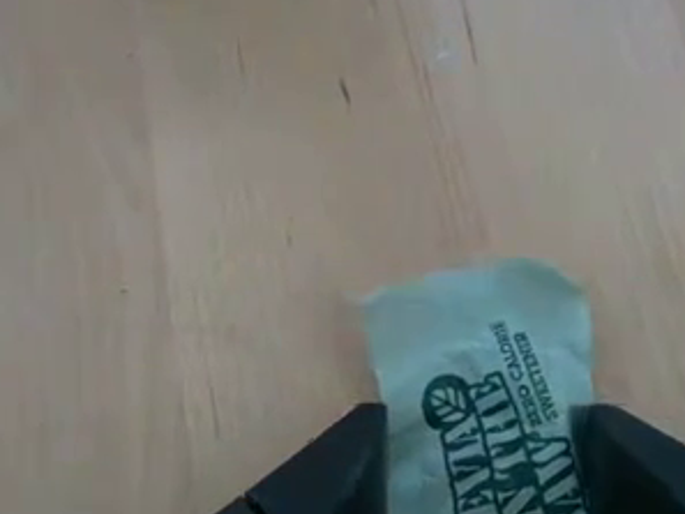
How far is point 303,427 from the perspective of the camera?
0.355ft

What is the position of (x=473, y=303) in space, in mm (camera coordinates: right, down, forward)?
(20, 7, 113)

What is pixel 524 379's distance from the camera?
0.356ft

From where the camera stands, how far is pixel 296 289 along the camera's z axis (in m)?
0.12

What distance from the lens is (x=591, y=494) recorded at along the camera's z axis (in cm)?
9.5

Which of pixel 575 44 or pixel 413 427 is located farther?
pixel 575 44

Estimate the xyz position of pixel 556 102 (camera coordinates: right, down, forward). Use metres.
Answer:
(0.036, -0.026, 0.124)

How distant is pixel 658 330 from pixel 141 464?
0.260 feet

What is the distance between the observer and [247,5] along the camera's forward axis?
134 mm

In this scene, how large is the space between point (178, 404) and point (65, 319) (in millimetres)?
22

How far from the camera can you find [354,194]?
4.75 inches

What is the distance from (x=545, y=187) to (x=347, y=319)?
38mm

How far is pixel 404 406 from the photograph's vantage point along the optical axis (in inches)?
4.24

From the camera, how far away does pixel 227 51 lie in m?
0.13

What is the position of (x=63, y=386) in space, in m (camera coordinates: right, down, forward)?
(-0.041, 0.019, 0.113)

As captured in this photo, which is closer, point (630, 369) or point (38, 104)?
point (630, 369)

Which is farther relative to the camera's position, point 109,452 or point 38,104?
point 38,104

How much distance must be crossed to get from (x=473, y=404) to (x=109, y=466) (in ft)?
0.18

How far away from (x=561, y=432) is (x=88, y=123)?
90 mm

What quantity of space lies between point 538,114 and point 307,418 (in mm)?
62

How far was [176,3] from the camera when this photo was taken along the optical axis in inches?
5.32
